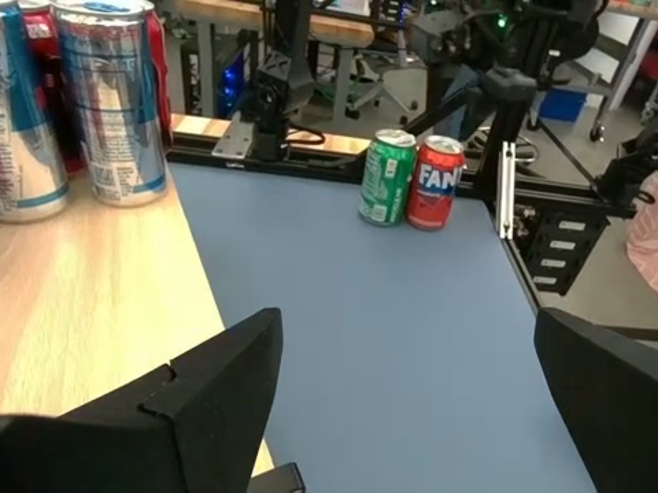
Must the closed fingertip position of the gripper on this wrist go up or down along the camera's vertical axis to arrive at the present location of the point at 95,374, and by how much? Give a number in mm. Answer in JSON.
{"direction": "down", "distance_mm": 41}

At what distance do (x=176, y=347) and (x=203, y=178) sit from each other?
1.600 feet

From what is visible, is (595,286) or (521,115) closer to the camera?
(521,115)

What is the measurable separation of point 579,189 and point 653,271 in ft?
5.85

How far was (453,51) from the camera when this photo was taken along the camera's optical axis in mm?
523

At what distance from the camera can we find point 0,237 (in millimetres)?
295

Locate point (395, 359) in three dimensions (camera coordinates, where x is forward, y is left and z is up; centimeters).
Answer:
(46.4, -7.1, -12.0)

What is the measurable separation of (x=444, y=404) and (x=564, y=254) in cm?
49.1

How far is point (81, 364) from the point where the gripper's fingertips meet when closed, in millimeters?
187

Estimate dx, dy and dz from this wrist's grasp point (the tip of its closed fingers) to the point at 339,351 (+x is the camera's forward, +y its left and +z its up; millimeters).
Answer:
(360, 8, -90)

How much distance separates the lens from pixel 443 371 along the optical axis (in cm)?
45.7

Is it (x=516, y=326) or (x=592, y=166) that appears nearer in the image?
(x=516, y=326)

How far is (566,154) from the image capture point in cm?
293.2

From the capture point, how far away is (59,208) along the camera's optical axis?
1.048 ft

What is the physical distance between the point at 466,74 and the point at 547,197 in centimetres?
29.9

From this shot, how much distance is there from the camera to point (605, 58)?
334.9 cm

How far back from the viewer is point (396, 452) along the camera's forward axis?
1.278 ft

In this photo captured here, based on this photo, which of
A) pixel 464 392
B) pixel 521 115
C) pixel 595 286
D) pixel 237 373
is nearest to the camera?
pixel 237 373

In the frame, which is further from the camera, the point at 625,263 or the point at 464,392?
the point at 625,263

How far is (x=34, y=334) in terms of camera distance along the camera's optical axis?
0.24 meters

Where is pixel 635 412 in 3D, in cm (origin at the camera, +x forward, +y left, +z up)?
(6.8, -5.1, -2.8)

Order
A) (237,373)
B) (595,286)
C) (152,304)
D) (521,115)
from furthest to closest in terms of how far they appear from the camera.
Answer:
(595,286), (521,115), (152,304), (237,373)

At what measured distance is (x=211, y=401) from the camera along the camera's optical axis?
0.07 m

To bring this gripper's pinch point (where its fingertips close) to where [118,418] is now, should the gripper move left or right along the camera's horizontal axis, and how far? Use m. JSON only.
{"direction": "left", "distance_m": 0.047}

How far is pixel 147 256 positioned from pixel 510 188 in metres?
0.54

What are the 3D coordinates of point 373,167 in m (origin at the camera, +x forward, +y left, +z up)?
(0.584, -0.060, 0.104)

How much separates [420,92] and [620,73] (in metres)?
1.68
